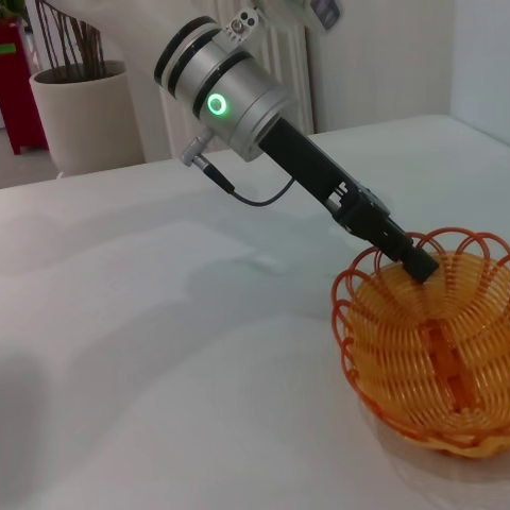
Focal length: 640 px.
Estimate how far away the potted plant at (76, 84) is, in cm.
179.5
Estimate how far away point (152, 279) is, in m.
0.512
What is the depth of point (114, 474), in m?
0.338
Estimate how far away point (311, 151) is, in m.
0.381
